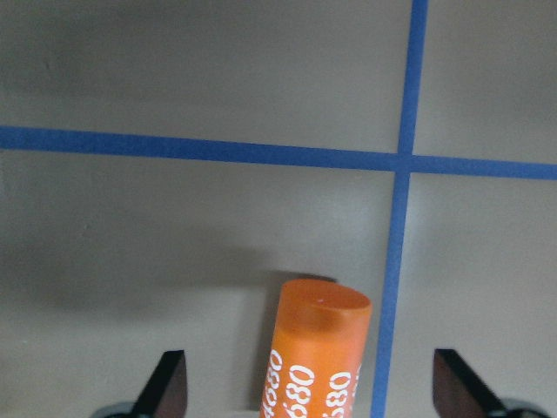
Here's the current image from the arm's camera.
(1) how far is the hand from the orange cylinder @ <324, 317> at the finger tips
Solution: 2.8 centimeters
